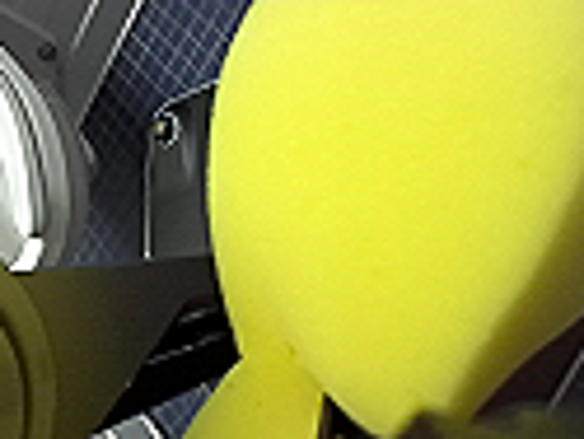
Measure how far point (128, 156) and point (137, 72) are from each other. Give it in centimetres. It comes to 20.9 cm.
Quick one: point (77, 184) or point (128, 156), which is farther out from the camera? point (128, 156)
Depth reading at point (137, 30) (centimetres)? Roughly 101.4 cm.
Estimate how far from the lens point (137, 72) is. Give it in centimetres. Close to 101.8 cm.
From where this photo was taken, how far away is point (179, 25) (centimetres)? Roughly 95.2 cm from the viewpoint.
